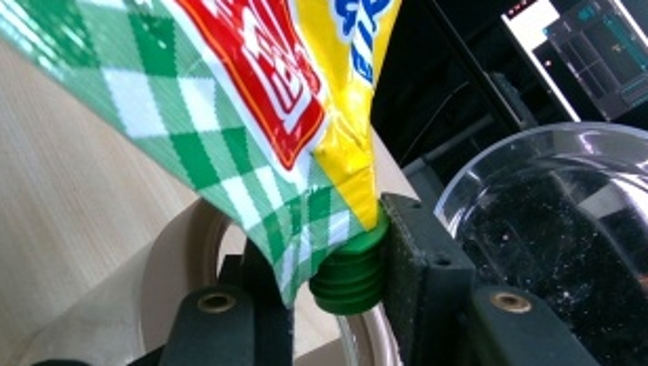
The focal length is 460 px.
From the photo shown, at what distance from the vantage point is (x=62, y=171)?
0.626ft

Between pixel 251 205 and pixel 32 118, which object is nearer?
pixel 251 205

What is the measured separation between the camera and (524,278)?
155 mm

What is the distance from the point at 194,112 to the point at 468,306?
0.051 meters

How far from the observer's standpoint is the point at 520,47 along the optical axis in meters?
1.643

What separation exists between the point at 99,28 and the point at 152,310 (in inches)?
1.96

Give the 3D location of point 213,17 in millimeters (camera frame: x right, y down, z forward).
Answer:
(-15, -23, 64)

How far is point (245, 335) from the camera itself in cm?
6.2

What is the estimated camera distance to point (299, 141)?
8.6 cm

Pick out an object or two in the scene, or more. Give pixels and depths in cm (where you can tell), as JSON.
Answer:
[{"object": "green screw cap", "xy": [348, 276], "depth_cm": 8.8}, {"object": "pale ring", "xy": [198, 266]}]

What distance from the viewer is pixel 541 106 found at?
174.7 centimetres

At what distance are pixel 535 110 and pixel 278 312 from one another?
1.884m

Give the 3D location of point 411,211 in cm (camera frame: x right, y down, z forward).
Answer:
(1.8, 0.6, 9.5)

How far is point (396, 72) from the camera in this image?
203.3 centimetres

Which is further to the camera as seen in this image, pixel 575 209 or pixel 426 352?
pixel 575 209

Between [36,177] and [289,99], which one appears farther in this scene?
[36,177]

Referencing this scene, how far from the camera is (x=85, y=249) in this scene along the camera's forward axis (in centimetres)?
17.9

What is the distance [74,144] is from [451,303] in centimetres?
19.1
